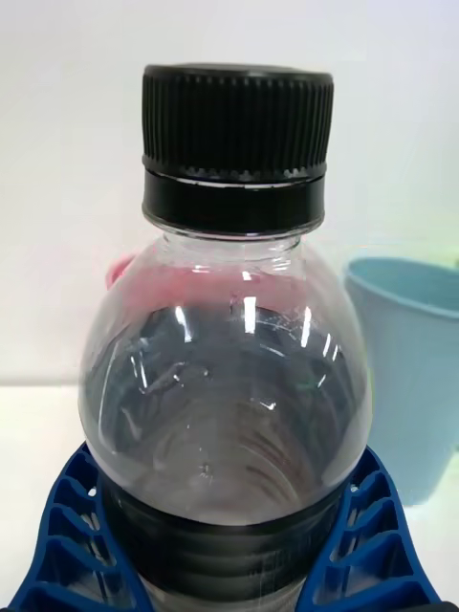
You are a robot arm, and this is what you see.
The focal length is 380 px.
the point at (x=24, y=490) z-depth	14.1 inches
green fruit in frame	nope
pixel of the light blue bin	(x=411, y=362)
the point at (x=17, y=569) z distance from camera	11.5 inches
